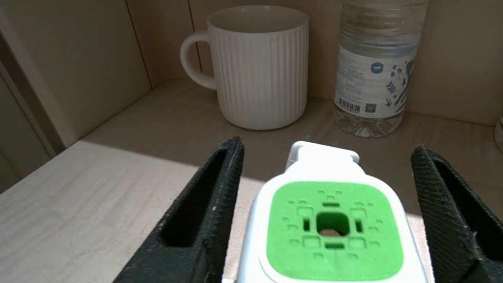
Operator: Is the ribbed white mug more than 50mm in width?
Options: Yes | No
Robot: Yes
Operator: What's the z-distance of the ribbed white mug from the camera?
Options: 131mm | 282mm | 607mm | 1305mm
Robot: 282mm
